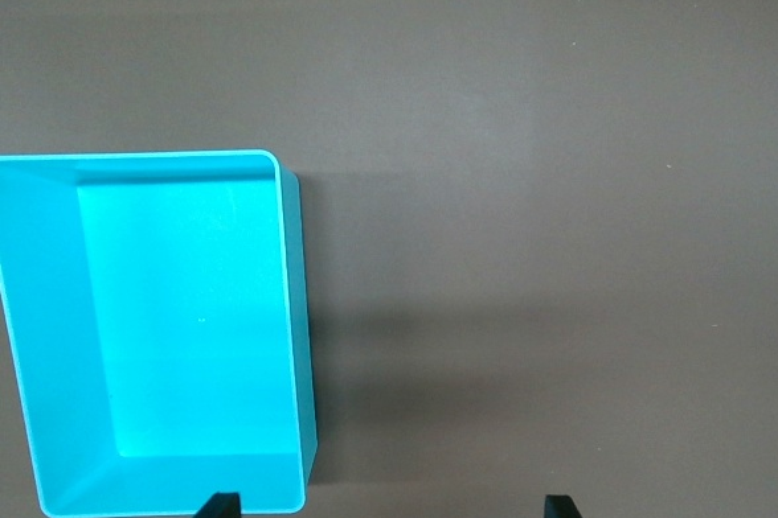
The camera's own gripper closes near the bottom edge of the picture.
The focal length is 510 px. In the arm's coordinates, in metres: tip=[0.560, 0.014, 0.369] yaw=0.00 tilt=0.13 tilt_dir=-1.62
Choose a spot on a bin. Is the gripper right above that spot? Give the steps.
Bin: at (298, 329)
Spot straight below the gripper: (419, 292)
Error right in the image ≈ -0.111 m
Error up in the image ≈ -0.021 m
Image right, in the arm's axes = (cos(yaw), sin(yaw)) = (cos(0.00), sin(0.00)) = (1.000, 0.000)
Image up, in the arm's axes = (-sin(yaw), cos(yaw)) = (0.000, 1.000)
Move = error right * image right + error up * image up = -0.111 * (1.000, 0.000) + (-0.021) * (0.000, 1.000) = (-0.111, -0.021) m
New position = tip + move = (0.560, 0.014) + (-0.111, -0.021) = (0.449, -0.007) m
Length of the move = sqrt((-0.111)^2 + (-0.021)^2) = 0.113 m
Lined up (within 0.02 m)? 0.113 >= 0.02, so no
